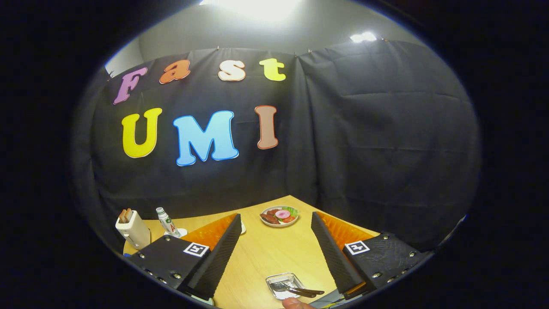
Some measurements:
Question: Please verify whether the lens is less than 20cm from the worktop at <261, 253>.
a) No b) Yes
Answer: a

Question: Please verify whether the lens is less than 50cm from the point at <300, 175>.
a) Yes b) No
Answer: b

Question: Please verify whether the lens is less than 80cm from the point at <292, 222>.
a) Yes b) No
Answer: a

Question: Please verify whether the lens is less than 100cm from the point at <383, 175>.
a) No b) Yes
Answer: b

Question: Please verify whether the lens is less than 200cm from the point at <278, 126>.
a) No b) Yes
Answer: b

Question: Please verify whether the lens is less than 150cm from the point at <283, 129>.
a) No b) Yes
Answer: b

